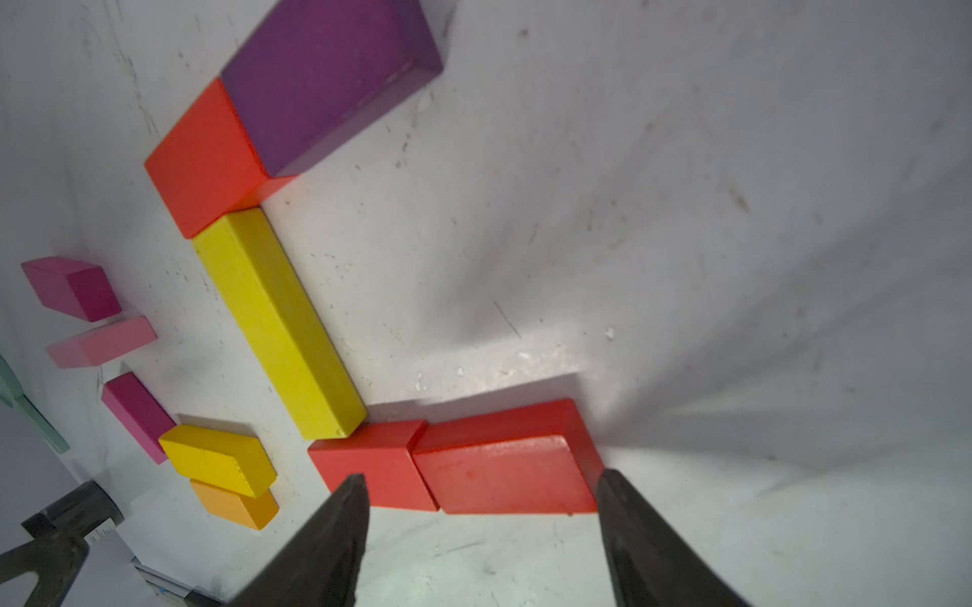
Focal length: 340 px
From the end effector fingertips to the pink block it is 226 millimetres.
